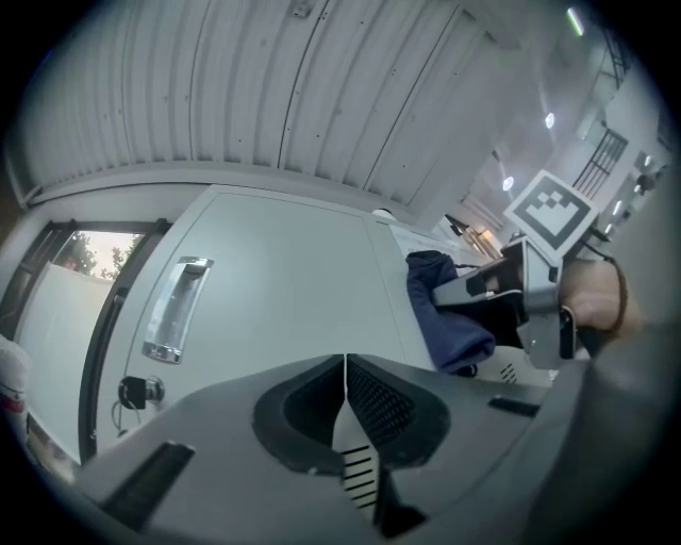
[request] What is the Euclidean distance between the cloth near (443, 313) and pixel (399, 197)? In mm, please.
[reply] 1512 mm
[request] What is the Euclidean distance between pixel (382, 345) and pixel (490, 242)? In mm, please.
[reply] 6153 mm
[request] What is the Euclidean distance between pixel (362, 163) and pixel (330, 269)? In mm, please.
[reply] 1289 mm
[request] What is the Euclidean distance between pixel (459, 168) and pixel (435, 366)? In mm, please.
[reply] 1407 mm
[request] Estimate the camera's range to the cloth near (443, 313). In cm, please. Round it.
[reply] 17 cm
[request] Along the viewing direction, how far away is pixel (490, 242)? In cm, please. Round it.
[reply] 405 cm
